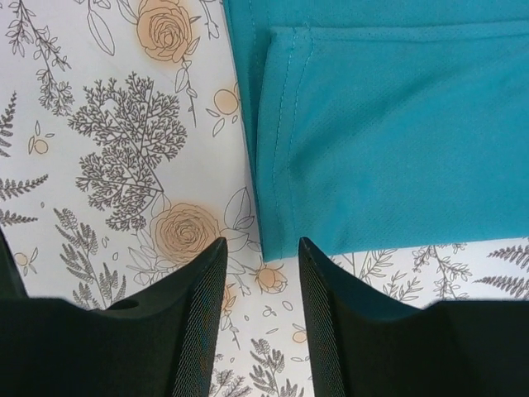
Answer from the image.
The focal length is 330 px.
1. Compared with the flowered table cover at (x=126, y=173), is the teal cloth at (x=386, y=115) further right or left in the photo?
right
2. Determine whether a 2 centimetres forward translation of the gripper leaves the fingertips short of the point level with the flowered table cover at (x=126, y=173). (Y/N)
Y
